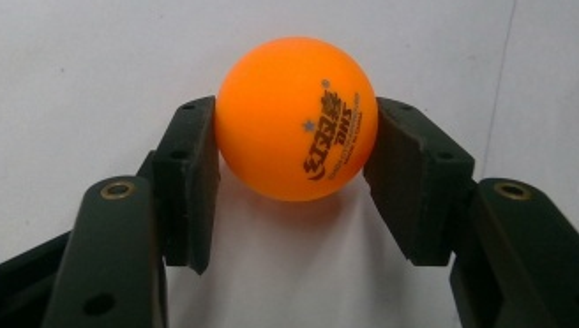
[INFO] lens-to-point [157, 122] distance: 11.4 centimeters
[INFO] lens-to-point [166, 120] distance: 11.5 centimeters
[INFO] lens-to-point [383, 82] distance: 13.8 centimeters
[INFO] lens-to-point [263, 110] distance: 7.2 centimeters
